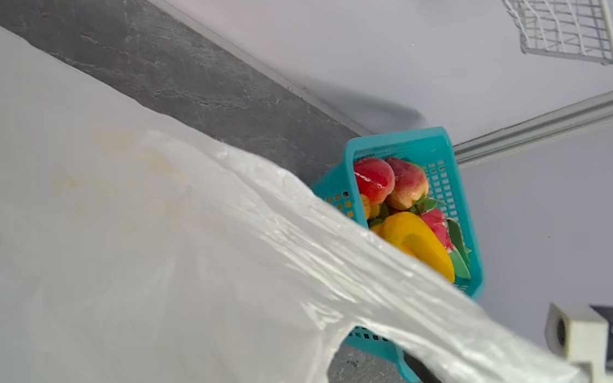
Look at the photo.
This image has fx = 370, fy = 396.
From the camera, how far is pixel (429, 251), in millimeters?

Roughly 534 mm from the viewpoint.

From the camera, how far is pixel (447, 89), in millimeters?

Roughly 658 mm from the viewpoint.

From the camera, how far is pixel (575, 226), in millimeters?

Roughly 710 mm from the viewpoint.

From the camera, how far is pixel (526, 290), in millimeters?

Roughly 725 mm from the viewpoint.

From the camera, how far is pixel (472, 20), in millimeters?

Roughly 526 mm from the viewpoint.

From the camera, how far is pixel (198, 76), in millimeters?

Roughly 413 mm from the viewpoint.

